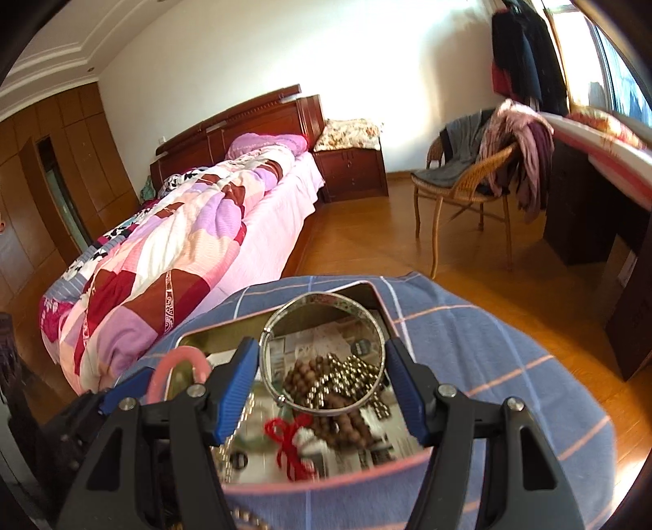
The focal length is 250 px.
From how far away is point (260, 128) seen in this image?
6.016ft

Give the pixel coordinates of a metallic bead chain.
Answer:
(355, 367)

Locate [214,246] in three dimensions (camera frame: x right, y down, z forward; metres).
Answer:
(-0.308, -0.095, 0.698)

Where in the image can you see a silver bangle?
(326, 301)

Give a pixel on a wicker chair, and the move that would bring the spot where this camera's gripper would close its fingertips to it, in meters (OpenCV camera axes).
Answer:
(469, 191), offset (0.570, -0.363, 0.651)

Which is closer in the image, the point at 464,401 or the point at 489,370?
the point at 464,401

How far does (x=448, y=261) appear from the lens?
1.148 m

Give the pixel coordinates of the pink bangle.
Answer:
[179,357]

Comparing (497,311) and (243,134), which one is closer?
(497,311)

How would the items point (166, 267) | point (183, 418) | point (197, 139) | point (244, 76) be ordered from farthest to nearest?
point (197, 139), point (244, 76), point (166, 267), point (183, 418)

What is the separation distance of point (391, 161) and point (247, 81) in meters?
1.553

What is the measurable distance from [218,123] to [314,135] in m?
1.000

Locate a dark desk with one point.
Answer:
(591, 195)

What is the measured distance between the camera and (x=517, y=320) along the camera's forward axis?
2.537 ft

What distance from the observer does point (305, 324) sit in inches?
9.51

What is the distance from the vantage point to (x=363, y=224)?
5.425ft

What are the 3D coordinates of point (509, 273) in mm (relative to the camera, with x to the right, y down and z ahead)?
(933, -23, 958)

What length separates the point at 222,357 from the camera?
242mm

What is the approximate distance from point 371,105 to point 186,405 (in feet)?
7.588

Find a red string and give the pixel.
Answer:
[285,440]

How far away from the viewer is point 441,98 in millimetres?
1548

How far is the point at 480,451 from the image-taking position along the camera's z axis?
0.115m

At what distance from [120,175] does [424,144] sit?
367.5 cm
